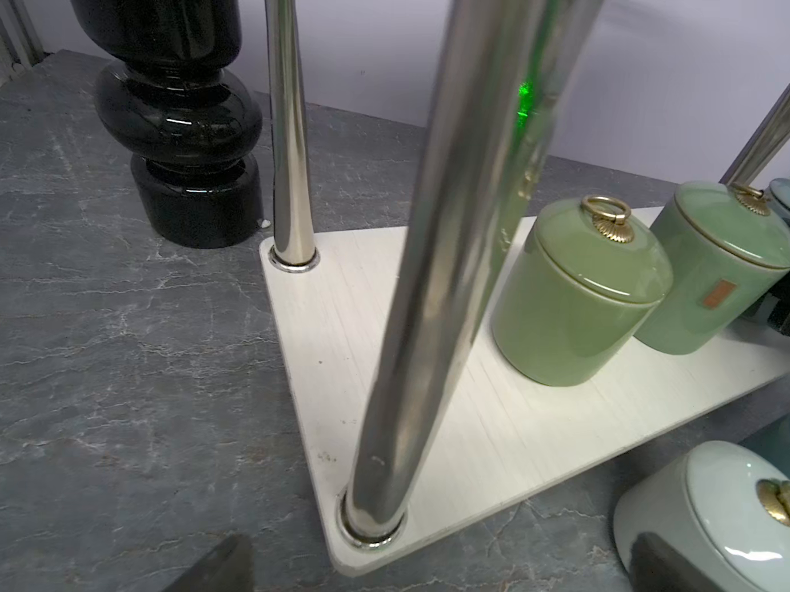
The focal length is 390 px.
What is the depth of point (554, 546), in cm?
24.0
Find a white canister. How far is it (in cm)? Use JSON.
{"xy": [719, 503], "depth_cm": 18.7}
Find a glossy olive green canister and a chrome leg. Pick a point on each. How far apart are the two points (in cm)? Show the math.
Glossy olive green canister: at (589, 279), depth ≈ 17.7 cm
Chrome leg: at (433, 315), depth ≈ 6.4 cm
Gap in the image plane ≈ 7.5 cm
Depth gap = 17.7 - 6.4 = 11.3 cm
Straight-line distance = √(gap in the image plane² + depth gap²) = √(7.5² + 11.3²) = 13.6 cm
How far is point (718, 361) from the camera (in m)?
0.29
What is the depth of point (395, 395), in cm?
8.2
